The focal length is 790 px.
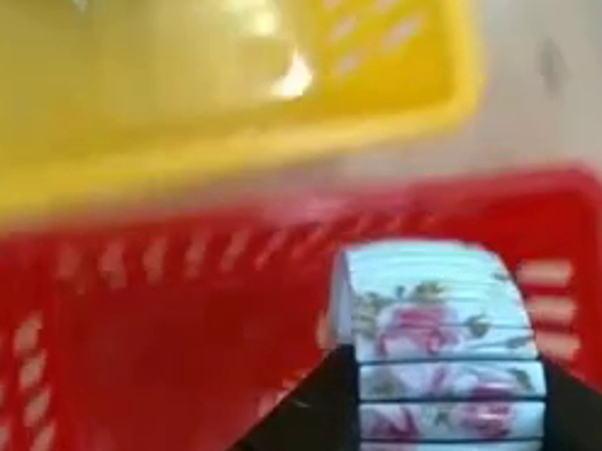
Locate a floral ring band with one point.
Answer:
(432, 388)

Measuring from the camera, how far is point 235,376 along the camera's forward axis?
0.576ft

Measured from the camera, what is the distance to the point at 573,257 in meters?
0.136

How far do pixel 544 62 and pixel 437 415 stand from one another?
0.435 ft

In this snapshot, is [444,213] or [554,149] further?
[554,149]

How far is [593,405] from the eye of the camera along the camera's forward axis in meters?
0.083

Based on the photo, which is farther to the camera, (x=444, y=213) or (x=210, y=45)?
(x=210, y=45)

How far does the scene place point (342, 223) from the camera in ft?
0.424

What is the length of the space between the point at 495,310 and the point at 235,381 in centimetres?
9.8

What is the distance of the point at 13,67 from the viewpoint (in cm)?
16.8

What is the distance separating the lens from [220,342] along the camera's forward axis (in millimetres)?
175

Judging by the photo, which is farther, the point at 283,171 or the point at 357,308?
the point at 283,171

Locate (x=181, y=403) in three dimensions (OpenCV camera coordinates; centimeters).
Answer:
(-2.5, 3.9, 17.3)

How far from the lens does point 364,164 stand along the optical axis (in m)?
0.184

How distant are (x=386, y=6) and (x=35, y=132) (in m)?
0.077

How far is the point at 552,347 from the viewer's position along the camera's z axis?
0.477 ft

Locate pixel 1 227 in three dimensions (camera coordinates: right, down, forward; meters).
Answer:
(-0.043, 0.000, 0.117)

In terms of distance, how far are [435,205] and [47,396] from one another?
0.085 meters
